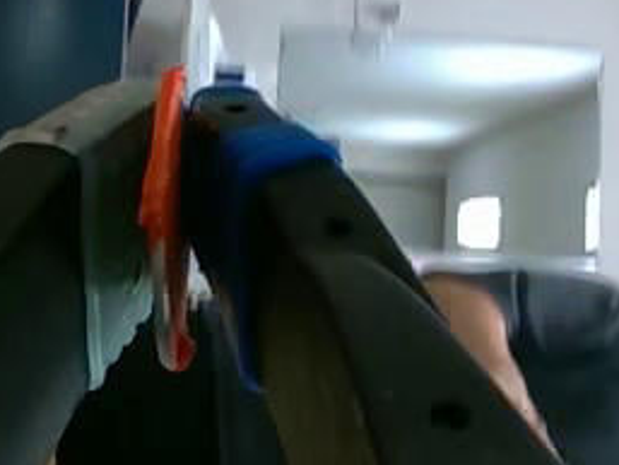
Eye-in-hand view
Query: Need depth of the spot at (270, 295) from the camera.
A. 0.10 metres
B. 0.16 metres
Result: A
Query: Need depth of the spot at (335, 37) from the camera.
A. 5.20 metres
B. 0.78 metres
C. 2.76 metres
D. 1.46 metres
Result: C
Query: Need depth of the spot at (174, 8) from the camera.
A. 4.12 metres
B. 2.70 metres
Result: B
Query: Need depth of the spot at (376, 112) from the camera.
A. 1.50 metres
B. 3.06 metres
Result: B
